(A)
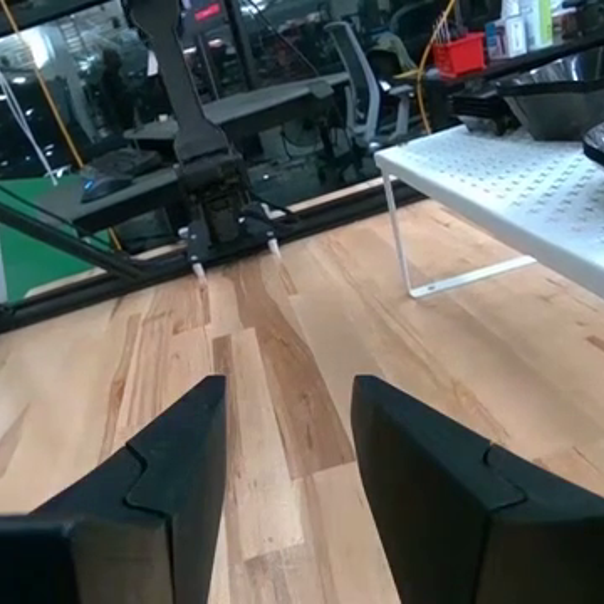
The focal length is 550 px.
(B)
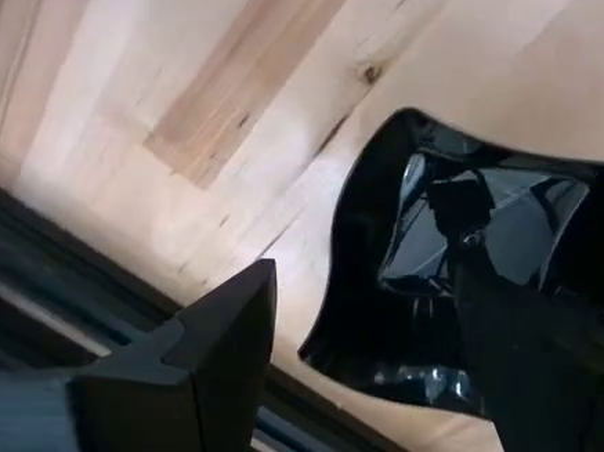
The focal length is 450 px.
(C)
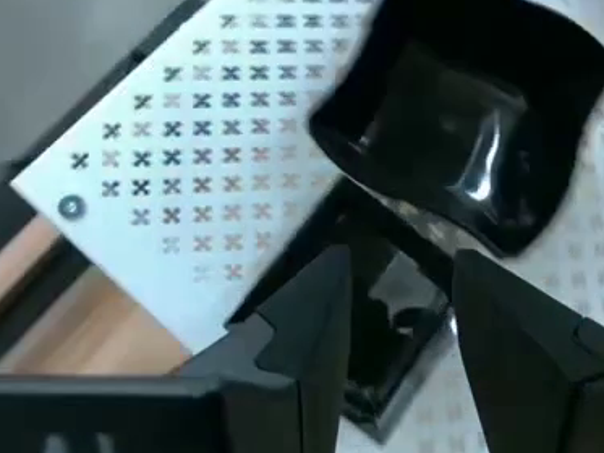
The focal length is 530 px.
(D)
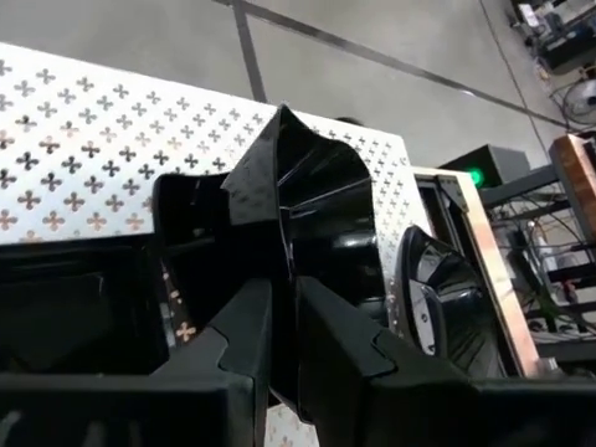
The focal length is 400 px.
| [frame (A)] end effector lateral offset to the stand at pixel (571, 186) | 0.147 m right |
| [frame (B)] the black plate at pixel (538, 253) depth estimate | 0.141 m |
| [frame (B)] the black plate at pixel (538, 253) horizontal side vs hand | right |
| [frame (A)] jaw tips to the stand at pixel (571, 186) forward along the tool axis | 0.171 m |
